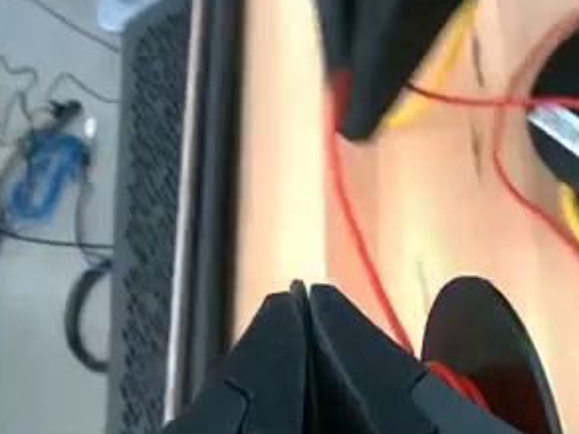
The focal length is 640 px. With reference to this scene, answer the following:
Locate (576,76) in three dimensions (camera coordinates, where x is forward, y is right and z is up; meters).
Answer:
(0.207, 0.090, 0.044)

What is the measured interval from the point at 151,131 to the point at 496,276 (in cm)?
51.7

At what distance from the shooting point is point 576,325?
220mm

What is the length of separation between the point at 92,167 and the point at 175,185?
3.842 feet

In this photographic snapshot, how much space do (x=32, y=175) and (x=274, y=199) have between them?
5.702 ft

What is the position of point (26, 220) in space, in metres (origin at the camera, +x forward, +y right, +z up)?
(1.837, -0.776, -0.011)

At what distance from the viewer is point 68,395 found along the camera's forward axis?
1513mm

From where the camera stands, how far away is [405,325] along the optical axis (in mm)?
256

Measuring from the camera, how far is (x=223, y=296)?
306 millimetres

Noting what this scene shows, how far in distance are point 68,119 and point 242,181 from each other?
168.1cm

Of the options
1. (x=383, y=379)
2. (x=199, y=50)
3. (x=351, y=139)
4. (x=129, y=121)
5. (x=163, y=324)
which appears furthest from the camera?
(x=129, y=121)

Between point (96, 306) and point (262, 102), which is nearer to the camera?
point (262, 102)

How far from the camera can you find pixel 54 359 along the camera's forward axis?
158.2 centimetres

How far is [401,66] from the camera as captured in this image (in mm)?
194

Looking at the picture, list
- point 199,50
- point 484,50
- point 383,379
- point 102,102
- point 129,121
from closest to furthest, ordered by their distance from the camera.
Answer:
point 383,379 < point 484,50 < point 199,50 < point 129,121 < point 102,102

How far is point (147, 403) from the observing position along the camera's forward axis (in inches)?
22.57

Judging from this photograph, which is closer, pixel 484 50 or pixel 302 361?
pixel 302 361

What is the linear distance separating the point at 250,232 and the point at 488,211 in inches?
4.61

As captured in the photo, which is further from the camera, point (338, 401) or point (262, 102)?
point (262, 102)

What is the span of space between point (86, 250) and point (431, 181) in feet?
4.875

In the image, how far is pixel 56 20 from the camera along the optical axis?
210.8 cm

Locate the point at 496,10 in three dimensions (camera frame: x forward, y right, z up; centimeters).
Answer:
(27.4, 8.6, 8.6)

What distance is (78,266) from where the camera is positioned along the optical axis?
163.5 centimetres
